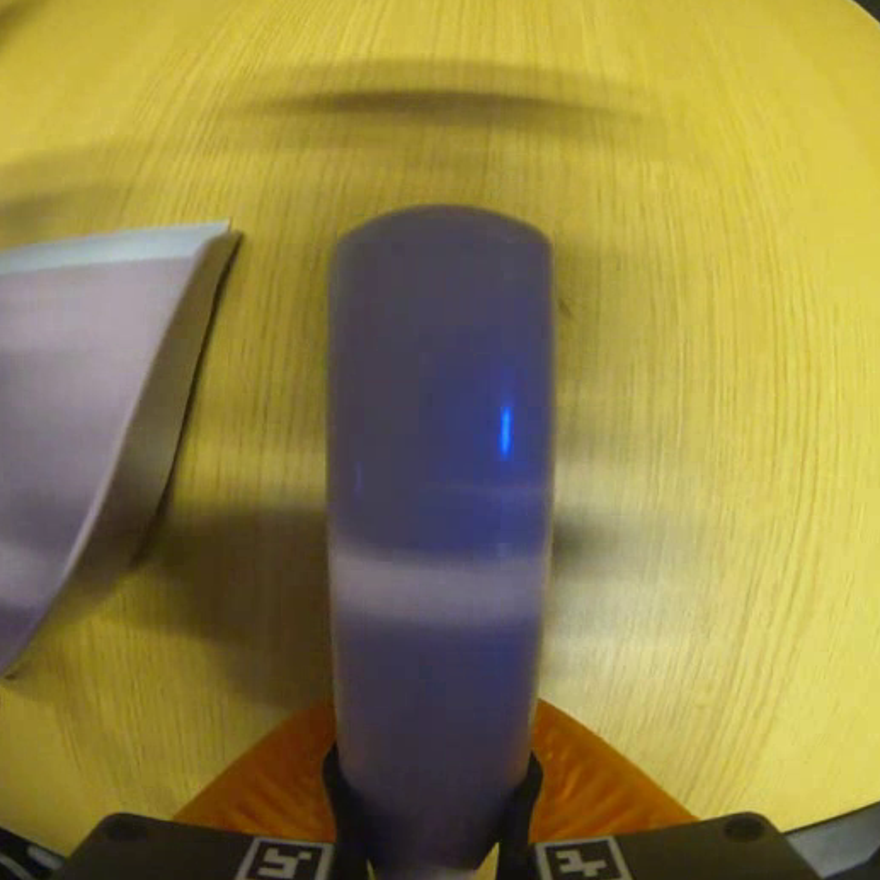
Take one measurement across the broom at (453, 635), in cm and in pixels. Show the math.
True size ≈ 3.4 cm
Edge pixels: (332, 635), (542, 635)
Size in pixels = 542 - 332 = 210 px
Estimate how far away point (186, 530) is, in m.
0.139
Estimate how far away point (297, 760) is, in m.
0.101
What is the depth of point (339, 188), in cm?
12.4
